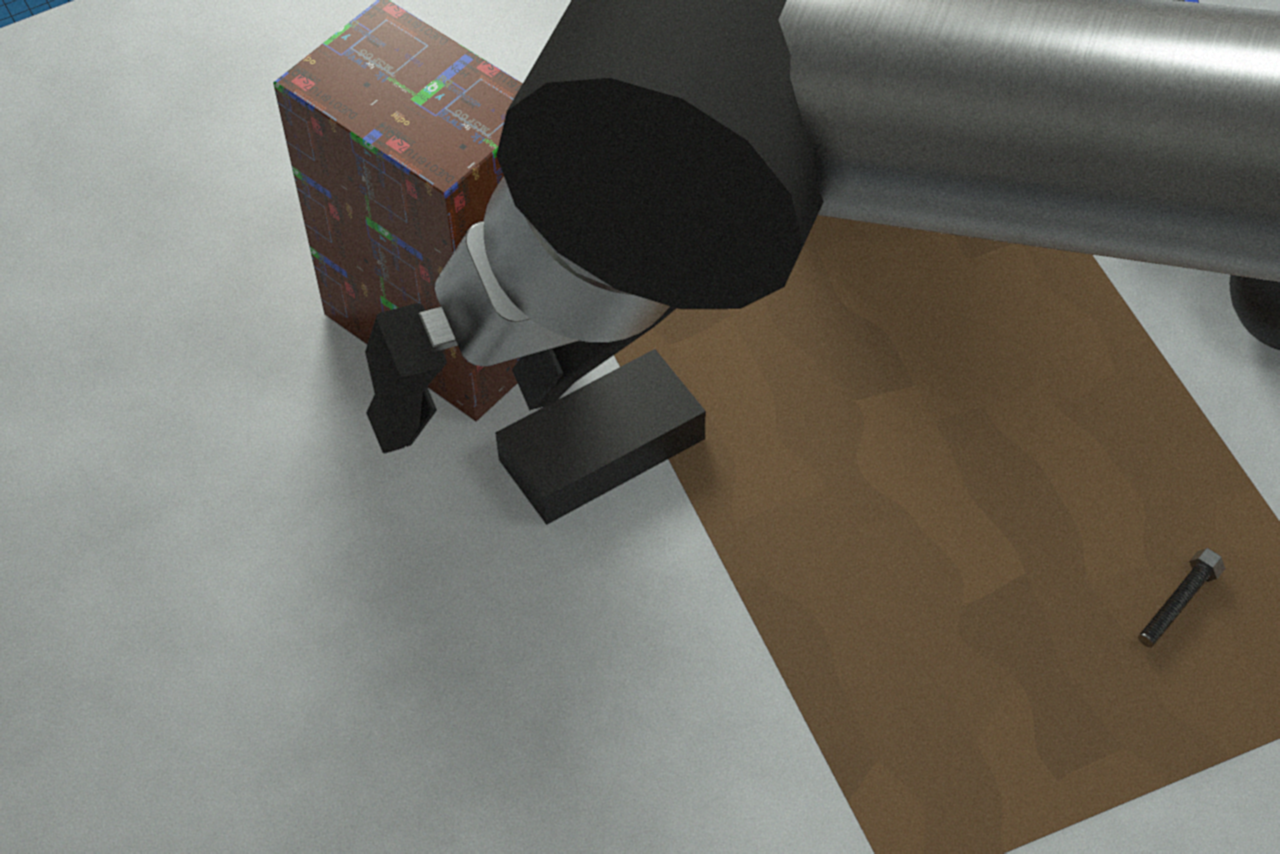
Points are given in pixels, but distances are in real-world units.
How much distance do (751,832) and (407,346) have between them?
0.289 m

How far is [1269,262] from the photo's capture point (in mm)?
562

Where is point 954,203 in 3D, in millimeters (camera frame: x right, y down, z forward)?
(83, -59, 584)

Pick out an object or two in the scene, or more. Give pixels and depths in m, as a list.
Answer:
- bolt (1199, 574): 0.971 m

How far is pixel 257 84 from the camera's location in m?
1.164

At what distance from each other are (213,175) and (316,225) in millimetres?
141

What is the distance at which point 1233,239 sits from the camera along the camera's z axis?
0.558 m

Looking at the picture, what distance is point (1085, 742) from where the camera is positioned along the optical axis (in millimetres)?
935

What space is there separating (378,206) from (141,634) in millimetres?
215

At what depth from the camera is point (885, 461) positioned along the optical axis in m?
1.019

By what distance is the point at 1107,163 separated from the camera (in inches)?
22.04

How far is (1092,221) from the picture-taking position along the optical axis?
0.571 meters

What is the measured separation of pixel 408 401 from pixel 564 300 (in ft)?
0.334

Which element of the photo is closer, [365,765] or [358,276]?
[365,765]

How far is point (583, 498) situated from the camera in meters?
1.004

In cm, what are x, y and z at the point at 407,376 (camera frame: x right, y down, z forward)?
(-7.7, -1.7, 73.6)

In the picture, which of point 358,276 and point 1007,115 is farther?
point 358,276

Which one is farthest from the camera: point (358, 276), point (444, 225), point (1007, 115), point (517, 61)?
point (517, 61)
